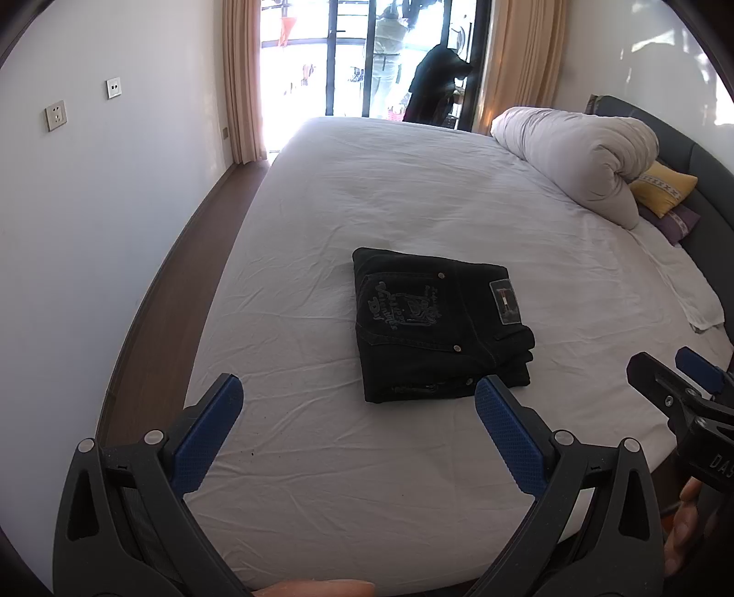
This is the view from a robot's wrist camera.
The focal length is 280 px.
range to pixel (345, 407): 31 cm.
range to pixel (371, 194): 70 cm.
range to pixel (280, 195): 68 cm.
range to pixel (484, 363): 32 cm.
